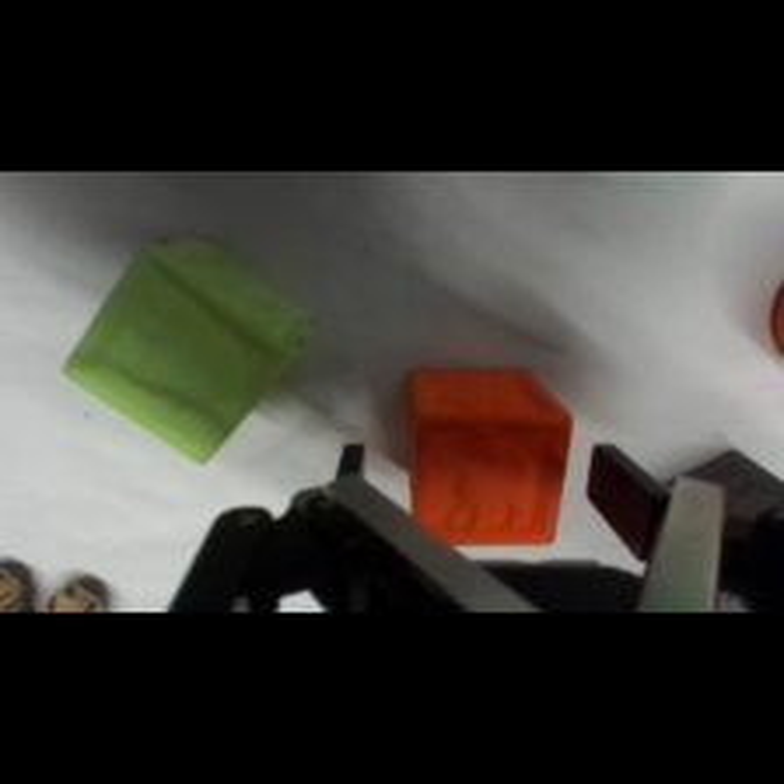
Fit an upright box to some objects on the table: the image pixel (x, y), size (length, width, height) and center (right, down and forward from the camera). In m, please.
green cube: [187, 344], [0.056, 0.054, 0.052], [-0.067, -0.019, 0.159] m
orange cube: [491, 449], [0.056, 0.054, 0.052], [0.034, 0.022, 0.174] m

